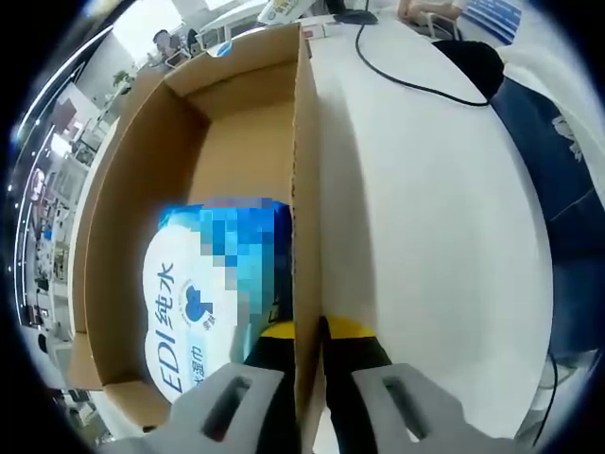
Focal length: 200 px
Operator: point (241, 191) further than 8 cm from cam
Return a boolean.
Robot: True
